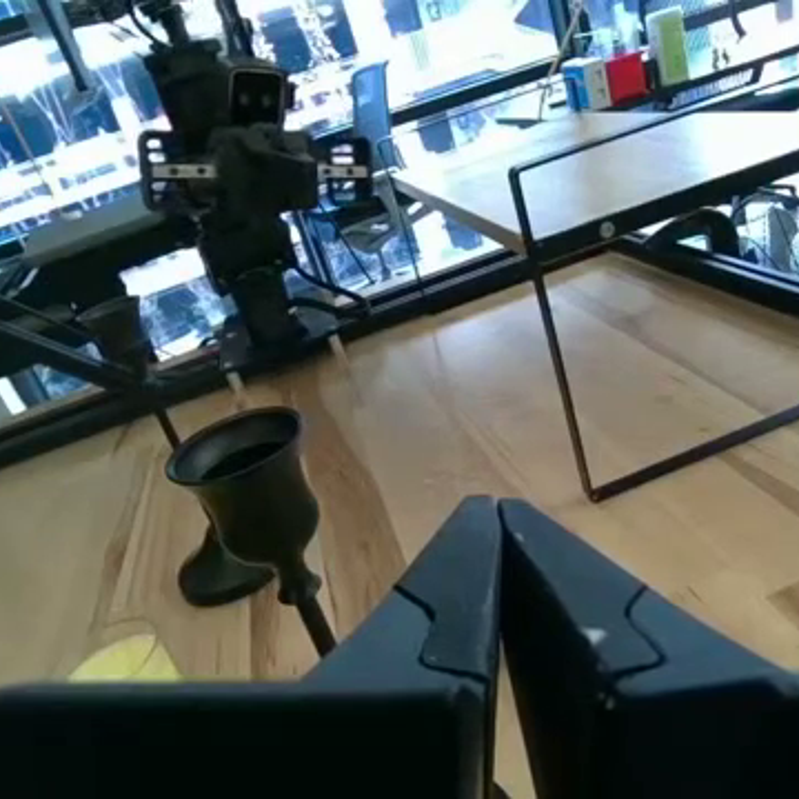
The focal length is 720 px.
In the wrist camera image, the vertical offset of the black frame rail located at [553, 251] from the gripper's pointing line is 0.3 centimetres up.
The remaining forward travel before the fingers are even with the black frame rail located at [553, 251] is 24.0 centimetres.
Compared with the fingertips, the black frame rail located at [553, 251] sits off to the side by 4.3 centimetres to the right.
